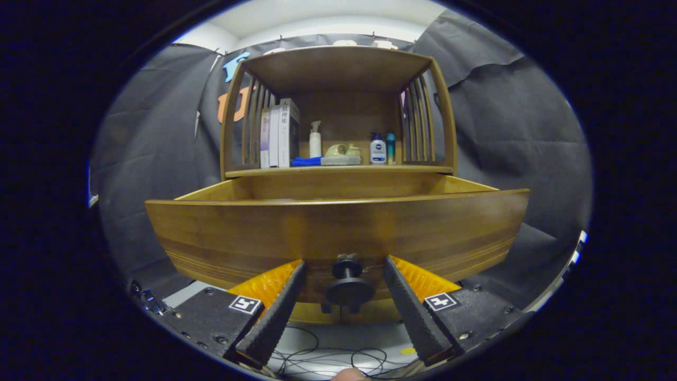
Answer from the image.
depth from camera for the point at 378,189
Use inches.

I'd say 15.2 inches.

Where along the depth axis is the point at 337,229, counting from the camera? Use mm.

About 132 millimeters from the camera.

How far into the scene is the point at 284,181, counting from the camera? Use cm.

Looks like 36.7 centimeters.

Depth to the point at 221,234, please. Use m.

About 0.128 meters.

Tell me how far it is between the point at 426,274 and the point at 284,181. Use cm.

Best guess: 34.4 centimeters.

